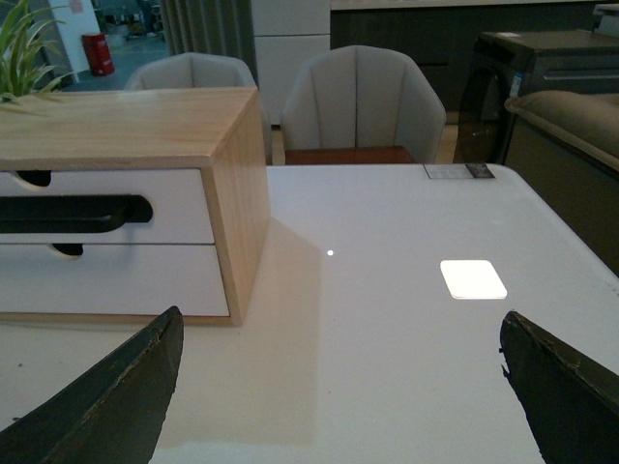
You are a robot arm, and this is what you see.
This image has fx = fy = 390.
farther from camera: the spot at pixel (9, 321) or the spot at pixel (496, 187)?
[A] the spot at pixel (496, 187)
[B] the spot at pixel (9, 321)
[A]
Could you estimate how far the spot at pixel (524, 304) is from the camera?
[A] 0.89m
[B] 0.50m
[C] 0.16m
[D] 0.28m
[B]
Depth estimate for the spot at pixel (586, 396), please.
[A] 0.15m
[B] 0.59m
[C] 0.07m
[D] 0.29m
[C]
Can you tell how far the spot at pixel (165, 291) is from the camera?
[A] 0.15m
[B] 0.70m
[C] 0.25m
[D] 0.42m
[D]
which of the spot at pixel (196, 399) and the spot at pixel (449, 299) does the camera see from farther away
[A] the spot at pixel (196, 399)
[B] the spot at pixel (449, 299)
[B]
